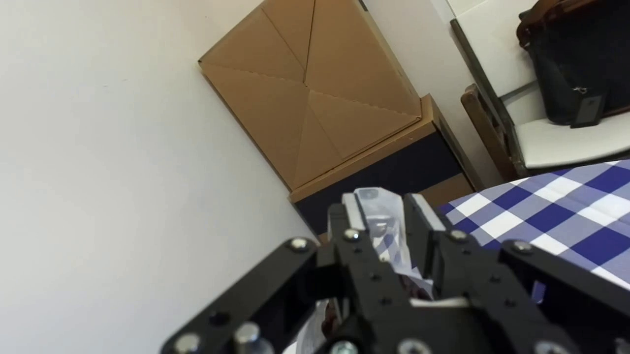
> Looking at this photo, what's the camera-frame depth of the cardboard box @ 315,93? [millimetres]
1131 millimetres.
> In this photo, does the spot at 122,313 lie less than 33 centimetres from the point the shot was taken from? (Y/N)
N.
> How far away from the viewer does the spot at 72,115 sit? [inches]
28.7 inches.
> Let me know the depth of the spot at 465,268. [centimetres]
10.5 centimetres.
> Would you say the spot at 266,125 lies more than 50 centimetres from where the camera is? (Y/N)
Y.
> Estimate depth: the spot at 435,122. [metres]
1.037 metres.
